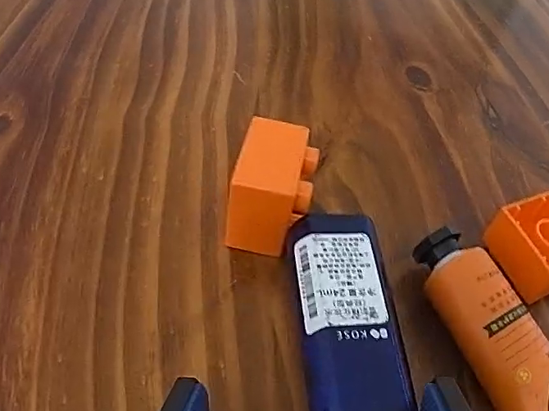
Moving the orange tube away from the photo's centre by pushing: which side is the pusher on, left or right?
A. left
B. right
A.
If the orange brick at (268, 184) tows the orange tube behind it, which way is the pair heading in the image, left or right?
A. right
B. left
B.
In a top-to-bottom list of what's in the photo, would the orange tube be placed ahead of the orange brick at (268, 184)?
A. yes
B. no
B.
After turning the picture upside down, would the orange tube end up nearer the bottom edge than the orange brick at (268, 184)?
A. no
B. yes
A.
